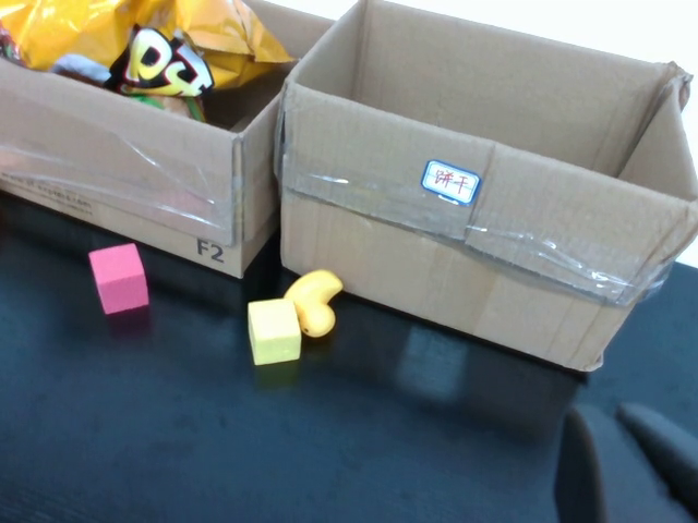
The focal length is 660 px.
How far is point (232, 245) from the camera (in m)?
0.559
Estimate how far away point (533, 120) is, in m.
0.609
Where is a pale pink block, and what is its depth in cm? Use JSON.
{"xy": [117, 266], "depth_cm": 53.3}
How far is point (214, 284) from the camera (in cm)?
57.4
